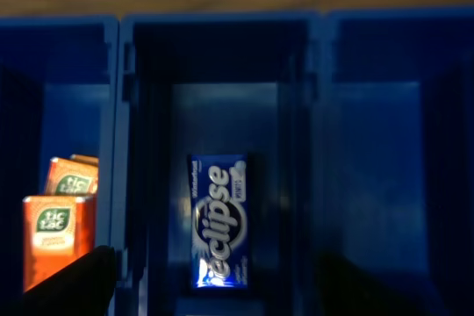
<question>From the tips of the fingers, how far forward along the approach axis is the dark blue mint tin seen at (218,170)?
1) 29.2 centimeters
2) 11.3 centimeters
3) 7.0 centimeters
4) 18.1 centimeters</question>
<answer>3</answer>
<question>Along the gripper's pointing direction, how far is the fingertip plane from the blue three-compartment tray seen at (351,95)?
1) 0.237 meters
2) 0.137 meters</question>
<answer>2</answer>
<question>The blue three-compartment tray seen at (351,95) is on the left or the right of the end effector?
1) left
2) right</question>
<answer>2</answer>
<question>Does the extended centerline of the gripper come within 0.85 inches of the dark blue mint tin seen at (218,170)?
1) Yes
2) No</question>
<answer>1</answer>
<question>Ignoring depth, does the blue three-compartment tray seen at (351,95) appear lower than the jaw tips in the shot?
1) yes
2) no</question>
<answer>2</answer>
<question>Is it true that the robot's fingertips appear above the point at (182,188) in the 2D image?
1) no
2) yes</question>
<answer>1</answer>
